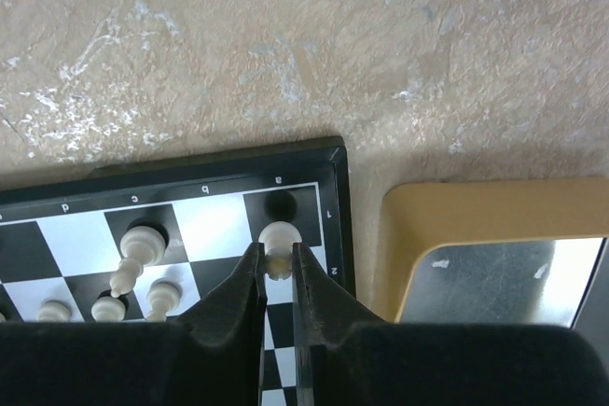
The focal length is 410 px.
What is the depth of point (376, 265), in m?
0.212
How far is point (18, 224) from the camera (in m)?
0.182
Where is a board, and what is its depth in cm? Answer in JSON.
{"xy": [38, 234], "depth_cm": 18.4}
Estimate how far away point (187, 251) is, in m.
0.189
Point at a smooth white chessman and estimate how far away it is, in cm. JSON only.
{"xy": [143, 244], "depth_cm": 17.8}
